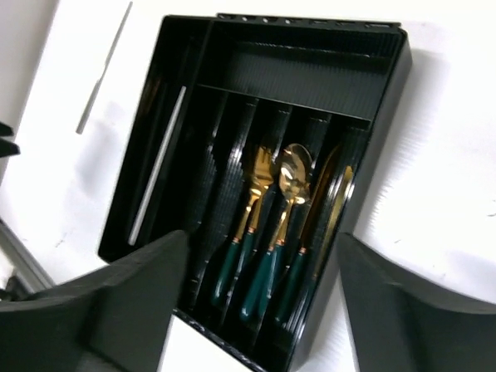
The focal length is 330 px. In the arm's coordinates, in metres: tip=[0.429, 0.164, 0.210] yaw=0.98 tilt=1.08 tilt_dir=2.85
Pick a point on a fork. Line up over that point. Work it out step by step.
Fork: pixel (259, 174)
Spot straight below the gripper: (362, 240)
Gap right in the image ≈ -0.100 m
Gap up in the image ≈ 0.068 m
Image right, in the arm's axes = (cos(yaw), sin(yaw)) = (cos(0.98), sin(0.98)) = (0.557, 0.830)
Image up, in the arm's axes = (-sin(yaw), cos(yaw)) = (-0.830, 0.557)
Move = gap right × image right + gap up × image up = -0.100 × (0.557, 0.830) + 0.068 × (-0.830, 0.557) = (-0.112, -0.045) m
Target = tip + move = (0.429, 0.164) + (-0.112, -0.045) = (0.317, 0.119) m
Distance to move = √((-0.112)² + (-0.045)²) = 0.121 m
Lined up already (within 0.02 m)? 0.121 ≥ 0.02, so no
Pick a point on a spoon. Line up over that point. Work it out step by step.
Spoon: pixel (296, 161)
Spot straight below the gripper: (362, 240)
Gap right in the image ≈ -0.049 m
Gap up in the image ≈ 0.073 m
Image right, in the arm's axes = (cos(yaw), sin(yaw)) = (cos(0.98), sin(0.98)) = (0.557, 0.830)
Image up, in the arm's axes = (-sin(yaw), cos(yaw)) = (-0.830, 0.557)
Move = gap right × image right + gap up × image up = -0.049 × (0.557, 0.830) + 0.073 × (-0.830, 0.557) = (-0.088, 0.000) m
Target = tip + move = (0.429, 0.164) + (-0.088, 0.000) = (0.341, 0.164) m
Distance to move = √((-0.088)² + 0.000²) = 0.088 m
Lined up already (within 0.02 m)? 0.088 ≥ 0.02, so no
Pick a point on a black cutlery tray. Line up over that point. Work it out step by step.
Black cutlery tray: pixel (274, 82)
Spot straight below the gripper: (362, 240)
Gap right in the image ≈ -0.091 m
Gap up in the image ≈ 0.177 m
Image right, in the arm's axes = (cos(yaw), sin(yaw)) = (cos(0.98), sin(0.98)) = (0.557, 0.830)
Image up, in the arm's axes = (-sin(yaw), cos(yaw)) = (-0.830, 0.557)
Move = gap right × image right + gap up × image up = -0.091 × (0.557, 0.830) + 0.177 × (-0.830, 0.557) = (-0.198, 0.023) m
Target = tip + move = (0.429, 0.164) + (-0.198, 0.023) = (0.231, 0.187) m
Distance to move = √((-0.198)² + 0.023²) = 0.199 m
Lined up already (within 0.02 m)? 0.199 ≥ 0.02, so no
